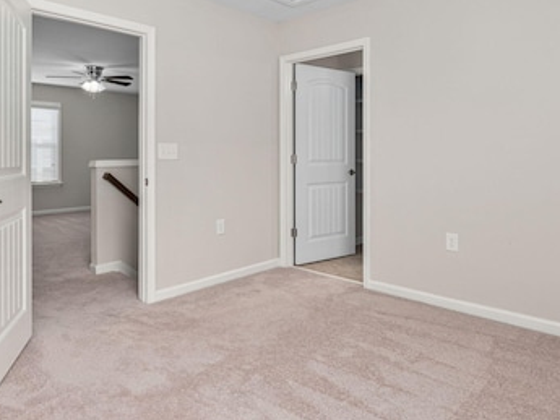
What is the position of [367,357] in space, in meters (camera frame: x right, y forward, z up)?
(0.46, 2.36, -0.79)

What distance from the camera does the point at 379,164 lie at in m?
3.44

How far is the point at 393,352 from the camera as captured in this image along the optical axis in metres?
2.43

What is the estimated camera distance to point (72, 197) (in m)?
7.95

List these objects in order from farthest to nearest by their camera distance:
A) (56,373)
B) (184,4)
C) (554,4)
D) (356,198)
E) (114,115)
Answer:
1. (114,115)
2. (356,198)
3. (184,4)
4. (554,4)
5. (56,373)

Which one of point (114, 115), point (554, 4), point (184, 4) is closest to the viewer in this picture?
point (554, 4)

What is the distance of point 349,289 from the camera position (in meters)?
3.54

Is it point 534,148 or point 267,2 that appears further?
point 267,2

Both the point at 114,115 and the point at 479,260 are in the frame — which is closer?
the point at 479,260

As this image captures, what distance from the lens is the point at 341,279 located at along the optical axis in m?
3.82

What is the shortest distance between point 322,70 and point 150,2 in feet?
6.27

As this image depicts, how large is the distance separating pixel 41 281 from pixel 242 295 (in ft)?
5.89

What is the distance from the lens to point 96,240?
392 centimetres

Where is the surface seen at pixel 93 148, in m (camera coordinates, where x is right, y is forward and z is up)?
(-3.78, 8.15, 1.25)

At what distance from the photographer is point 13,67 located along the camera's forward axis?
204 centimetres

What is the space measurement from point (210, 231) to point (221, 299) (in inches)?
23.9

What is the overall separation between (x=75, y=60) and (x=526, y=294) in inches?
230

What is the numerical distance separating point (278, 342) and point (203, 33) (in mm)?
2464

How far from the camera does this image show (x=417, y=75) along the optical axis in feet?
10.4

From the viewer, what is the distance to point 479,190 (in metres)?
2.97

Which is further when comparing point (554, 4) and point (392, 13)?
point (392, 13)

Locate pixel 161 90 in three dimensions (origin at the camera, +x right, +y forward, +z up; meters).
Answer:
(-0.91, 3.10, 0.92)

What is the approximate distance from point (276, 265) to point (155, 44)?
2306 mm
